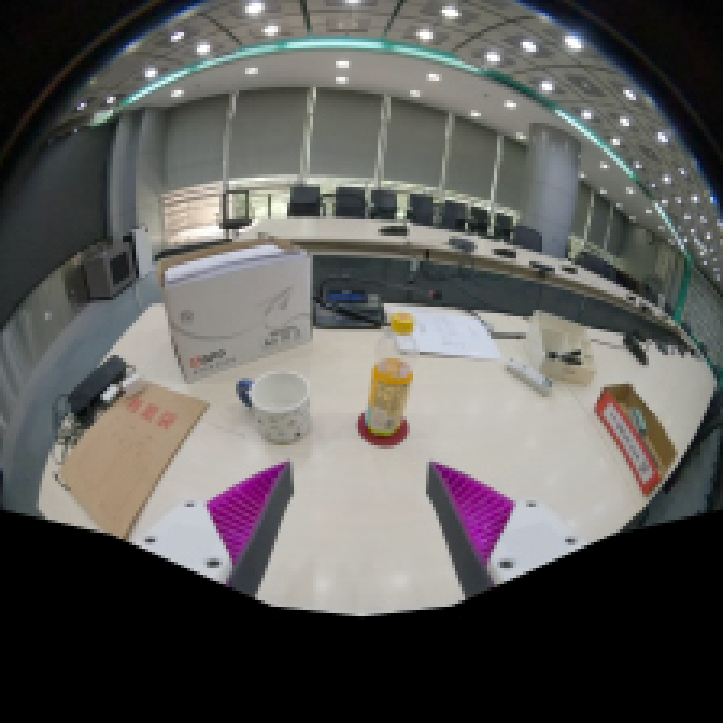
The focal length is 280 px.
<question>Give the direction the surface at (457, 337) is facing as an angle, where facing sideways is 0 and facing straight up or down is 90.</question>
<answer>approximately 87 deg</answer>
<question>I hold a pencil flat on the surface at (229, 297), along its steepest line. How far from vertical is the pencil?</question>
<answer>approximately 0 deg</answer>
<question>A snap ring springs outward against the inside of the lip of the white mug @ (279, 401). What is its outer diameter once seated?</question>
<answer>approximately 0.088 m</answer>
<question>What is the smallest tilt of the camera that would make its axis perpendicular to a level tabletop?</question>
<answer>approximately 53 deg</answer>
